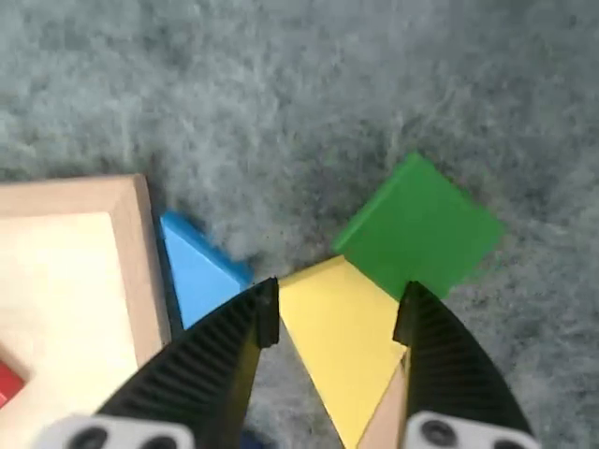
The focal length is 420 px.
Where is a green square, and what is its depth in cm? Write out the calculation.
Pixel: (421, 225)
Edge pixels: (378, 285), (460, 189)
Apparent size = sqrt((460 - 378)**2 + (285 - 189)**2) = 126 px
True size ~ 3.7 cm
Depth = focal length * true size / apparent size = 420 * 3.7 / 126 = 12.3 cm
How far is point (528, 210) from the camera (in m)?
0.131
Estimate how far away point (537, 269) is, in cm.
13.6
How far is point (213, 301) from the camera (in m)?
0.136
